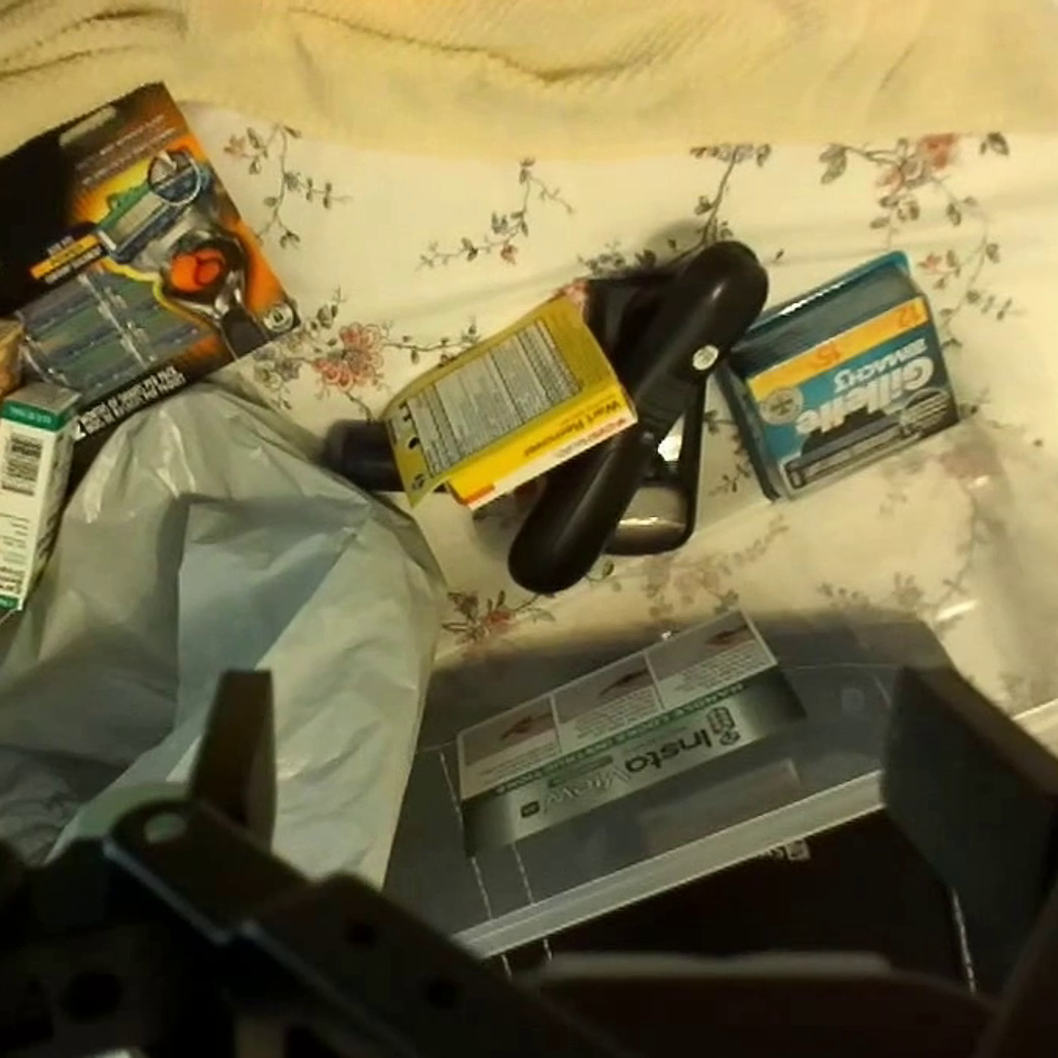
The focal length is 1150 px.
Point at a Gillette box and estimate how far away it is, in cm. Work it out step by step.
Pixel: (843, 377)
Edges: (799, 297), (873, 459)
Span in pixels = √((873 − 799)² + (459 − 297)²) = 178 px
True span ≈ 9.0 cm
Distance from the camera = focal length × true span / span in pixels = 1150 × 9.0 / 178 = 58.1 cm
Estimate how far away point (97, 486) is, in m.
0.569
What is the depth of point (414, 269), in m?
0.561
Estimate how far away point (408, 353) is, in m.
0.584
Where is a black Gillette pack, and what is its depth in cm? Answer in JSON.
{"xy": [149, 266], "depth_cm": 54.1}
